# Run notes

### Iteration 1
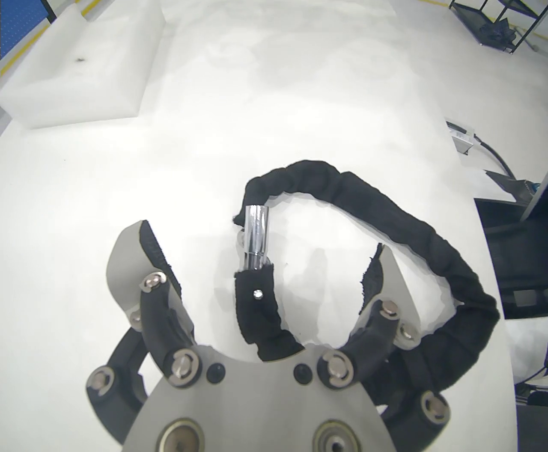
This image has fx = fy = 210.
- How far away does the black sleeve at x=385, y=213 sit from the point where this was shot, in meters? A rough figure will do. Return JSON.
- {"result_m": 0.18}

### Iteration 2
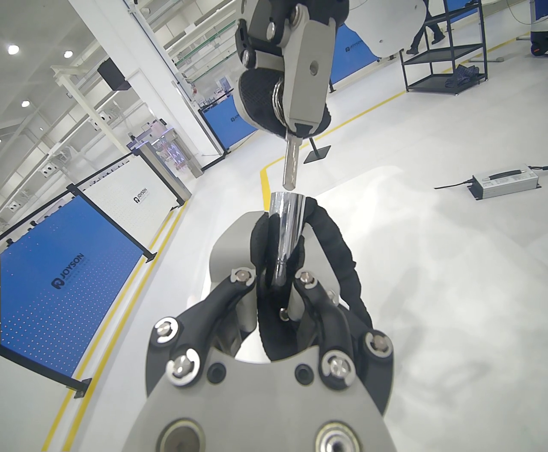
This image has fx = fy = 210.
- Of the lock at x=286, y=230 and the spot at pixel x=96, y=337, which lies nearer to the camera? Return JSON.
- {"result": "lock at x=286, y=230"}

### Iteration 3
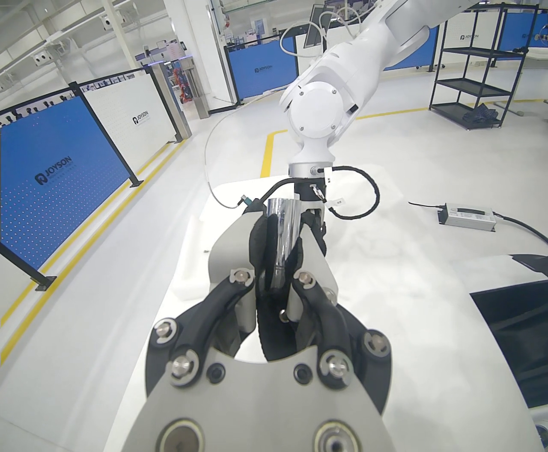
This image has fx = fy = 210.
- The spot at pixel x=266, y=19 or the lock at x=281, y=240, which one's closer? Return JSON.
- {"result": "lock at x=281, y=240"}
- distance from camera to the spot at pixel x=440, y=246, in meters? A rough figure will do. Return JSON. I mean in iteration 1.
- {"result_m": 0.16}
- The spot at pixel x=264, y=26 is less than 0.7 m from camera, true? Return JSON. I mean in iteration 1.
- {"result": true}
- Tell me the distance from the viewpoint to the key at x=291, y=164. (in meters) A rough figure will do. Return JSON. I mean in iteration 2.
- {"result_m": 0.12}
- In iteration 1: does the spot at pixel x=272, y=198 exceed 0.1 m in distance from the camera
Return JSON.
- {"result": true}
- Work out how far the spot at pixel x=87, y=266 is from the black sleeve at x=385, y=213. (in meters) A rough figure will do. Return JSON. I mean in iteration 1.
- {"result_m": 0.27}
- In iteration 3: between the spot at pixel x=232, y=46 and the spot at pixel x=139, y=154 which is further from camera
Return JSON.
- {"result": "spot at pixel x=232, y=46"}
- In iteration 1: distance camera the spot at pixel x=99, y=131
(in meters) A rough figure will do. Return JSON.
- {"result_m": 0.24}
